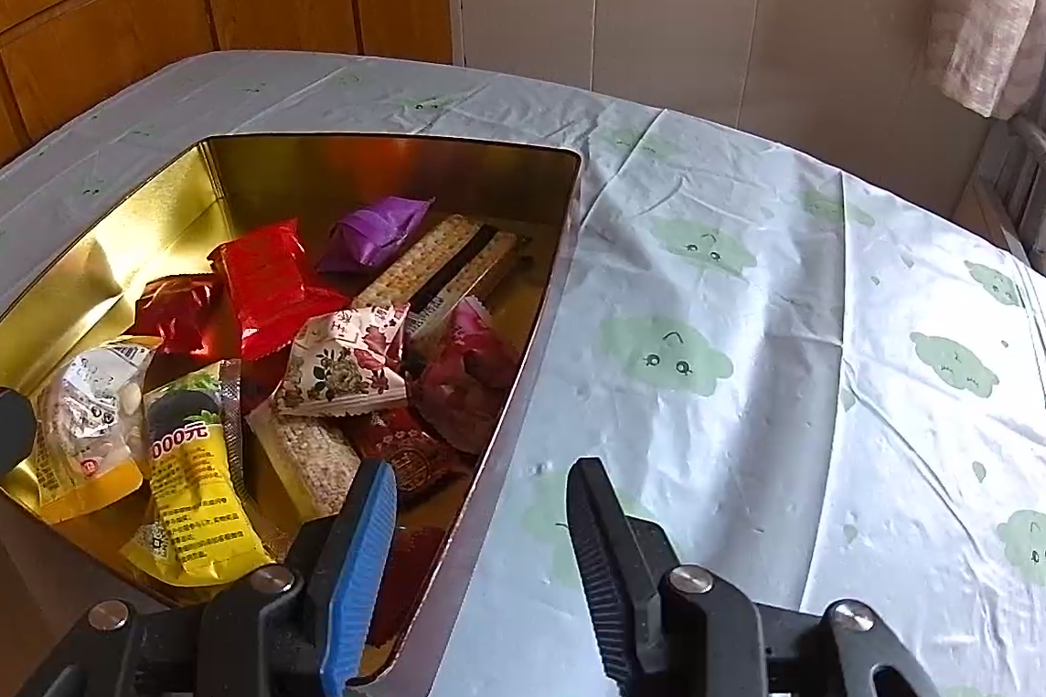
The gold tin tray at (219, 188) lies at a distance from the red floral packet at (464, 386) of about 276 mm.
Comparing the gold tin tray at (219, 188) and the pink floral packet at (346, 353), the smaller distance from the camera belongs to the pink floral packet.
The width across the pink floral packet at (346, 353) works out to 43 mm.
